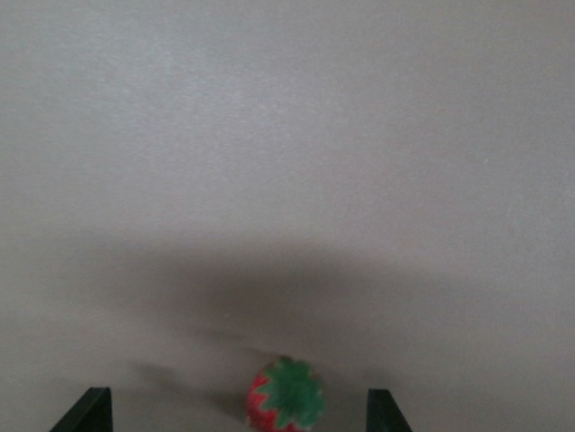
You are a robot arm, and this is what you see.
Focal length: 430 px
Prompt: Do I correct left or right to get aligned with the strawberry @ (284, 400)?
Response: right

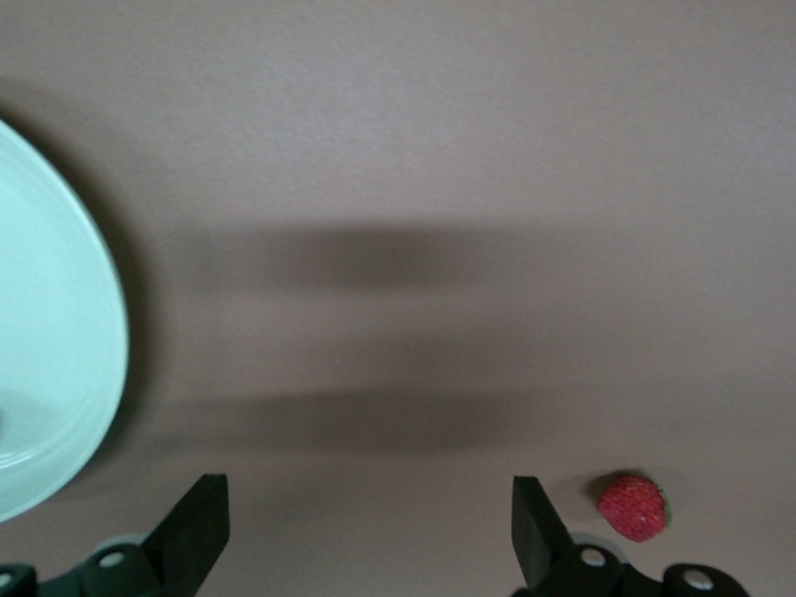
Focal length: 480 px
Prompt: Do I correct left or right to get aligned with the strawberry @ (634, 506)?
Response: right

